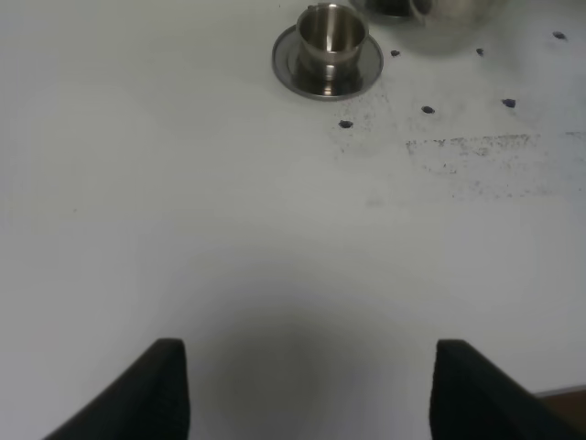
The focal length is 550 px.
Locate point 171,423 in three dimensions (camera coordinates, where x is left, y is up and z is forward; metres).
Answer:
(0.024, -0.038, 0.107)

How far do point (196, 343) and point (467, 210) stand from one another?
0.705 ft

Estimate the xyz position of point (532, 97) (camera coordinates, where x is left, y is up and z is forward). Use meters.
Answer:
(-0.198, 0.106, 0.474)

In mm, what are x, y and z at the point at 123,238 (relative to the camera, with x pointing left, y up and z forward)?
(119, -10, 380)

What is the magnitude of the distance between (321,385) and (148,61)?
304 millimetres

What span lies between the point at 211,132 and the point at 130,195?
0.082m

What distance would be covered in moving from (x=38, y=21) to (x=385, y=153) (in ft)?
1.057

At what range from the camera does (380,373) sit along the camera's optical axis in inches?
13.44

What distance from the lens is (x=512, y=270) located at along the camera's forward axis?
38.5 cm

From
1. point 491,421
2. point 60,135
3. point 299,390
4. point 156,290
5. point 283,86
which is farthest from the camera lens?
point 283,86

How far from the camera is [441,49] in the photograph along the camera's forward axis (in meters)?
0.500

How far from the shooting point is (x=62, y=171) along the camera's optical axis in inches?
15.98

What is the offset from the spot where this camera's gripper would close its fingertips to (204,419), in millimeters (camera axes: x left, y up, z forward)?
(57, -82, 197)

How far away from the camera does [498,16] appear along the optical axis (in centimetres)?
52.9

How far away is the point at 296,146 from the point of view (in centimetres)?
43.2

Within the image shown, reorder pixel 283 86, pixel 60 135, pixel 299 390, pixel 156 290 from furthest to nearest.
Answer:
pixel 283 86 > pixel 60 135 > pixel 156 290 > pixel 299 390

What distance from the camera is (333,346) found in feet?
1.141

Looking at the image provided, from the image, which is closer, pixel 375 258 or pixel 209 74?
pixel 375 258

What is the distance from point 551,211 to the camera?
0.413m

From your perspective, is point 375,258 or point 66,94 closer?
point 375,258

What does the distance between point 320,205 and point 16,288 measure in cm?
20.9

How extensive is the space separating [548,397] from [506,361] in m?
0.030

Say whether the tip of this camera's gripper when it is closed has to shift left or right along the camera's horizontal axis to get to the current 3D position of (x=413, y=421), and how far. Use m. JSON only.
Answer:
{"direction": "right", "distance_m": 0.064}

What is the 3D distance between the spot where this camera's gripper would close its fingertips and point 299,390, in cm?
22.0

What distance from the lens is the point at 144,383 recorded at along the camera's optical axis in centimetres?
9.7

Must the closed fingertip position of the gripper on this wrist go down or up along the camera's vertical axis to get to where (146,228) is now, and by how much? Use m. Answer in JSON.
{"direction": "up", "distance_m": 0.027}

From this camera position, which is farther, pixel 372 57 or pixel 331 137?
pixel 372 57
